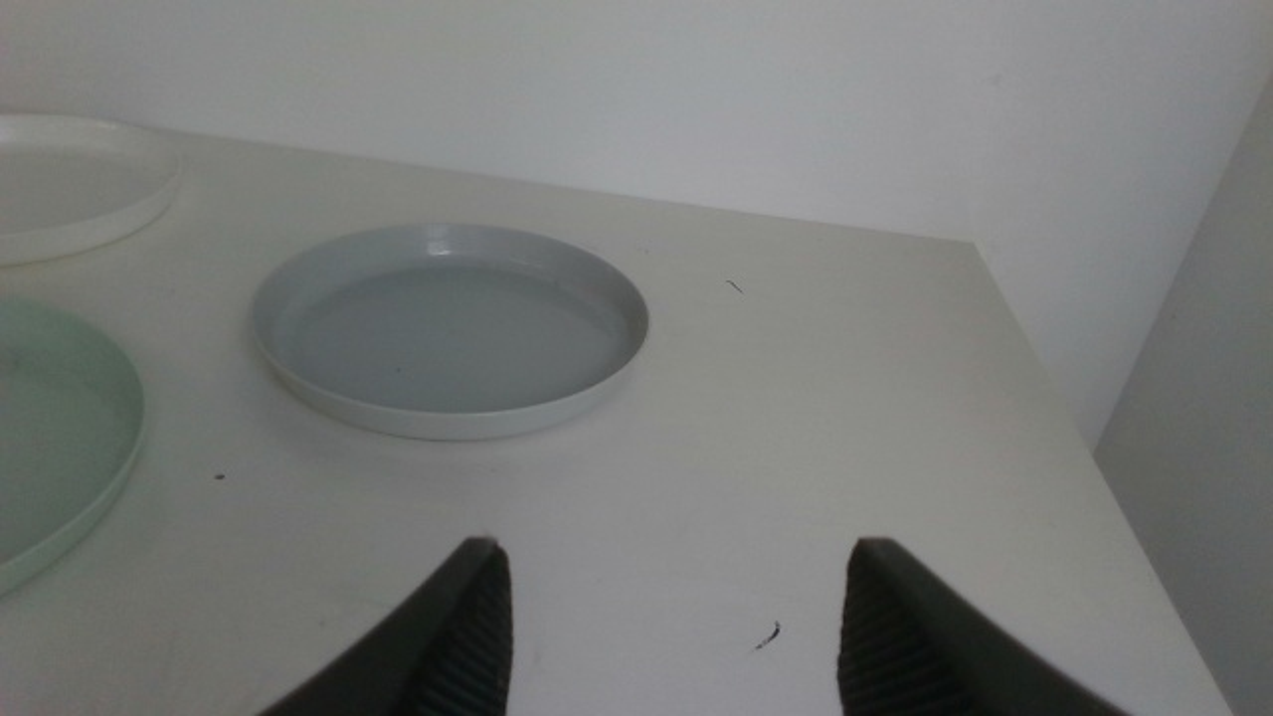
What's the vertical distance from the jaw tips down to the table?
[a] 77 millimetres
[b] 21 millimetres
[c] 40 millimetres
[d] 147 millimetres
d
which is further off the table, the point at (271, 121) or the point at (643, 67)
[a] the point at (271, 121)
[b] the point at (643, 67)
b
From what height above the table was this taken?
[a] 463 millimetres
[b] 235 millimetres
b
